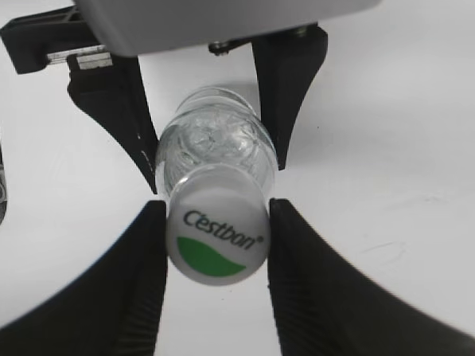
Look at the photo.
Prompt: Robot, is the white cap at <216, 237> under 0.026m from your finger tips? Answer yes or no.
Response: yes

